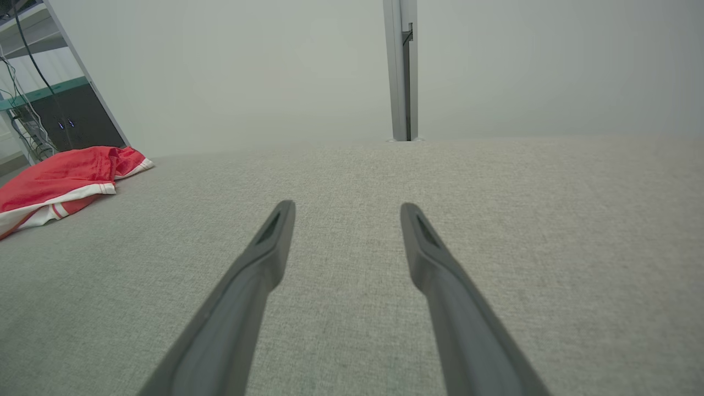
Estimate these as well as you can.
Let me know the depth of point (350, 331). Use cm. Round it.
17 cm
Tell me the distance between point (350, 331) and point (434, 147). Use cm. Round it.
29 cm
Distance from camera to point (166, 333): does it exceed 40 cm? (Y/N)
N
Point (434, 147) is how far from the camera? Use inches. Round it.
15 in
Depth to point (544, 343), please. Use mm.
145 mm
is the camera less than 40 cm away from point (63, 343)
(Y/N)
Y
